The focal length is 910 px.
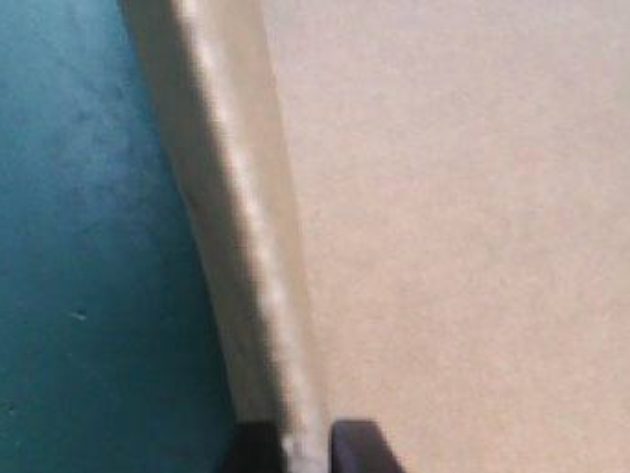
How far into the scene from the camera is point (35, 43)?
8.95 inches

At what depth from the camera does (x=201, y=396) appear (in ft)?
0.763

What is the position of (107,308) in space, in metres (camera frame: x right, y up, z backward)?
(-0.052, -0.018, -0.229)

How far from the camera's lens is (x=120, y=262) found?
229 millimetres

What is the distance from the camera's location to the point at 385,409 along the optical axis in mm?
211

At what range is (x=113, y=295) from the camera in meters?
0.229

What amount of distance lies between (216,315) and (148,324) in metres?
0.017

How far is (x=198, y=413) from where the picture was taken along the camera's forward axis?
232 mm

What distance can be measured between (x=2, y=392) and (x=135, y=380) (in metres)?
0.032

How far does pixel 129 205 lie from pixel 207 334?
3.8 centimetres

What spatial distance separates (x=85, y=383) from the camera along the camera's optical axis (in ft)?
0.747

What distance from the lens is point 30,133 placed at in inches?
8.93

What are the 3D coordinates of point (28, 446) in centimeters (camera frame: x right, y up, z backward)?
(-7.1, -5.2, -22.5)

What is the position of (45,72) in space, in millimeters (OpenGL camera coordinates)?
(-67, 41, -228)

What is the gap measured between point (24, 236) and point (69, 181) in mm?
18

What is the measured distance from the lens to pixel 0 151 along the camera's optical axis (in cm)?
22.5
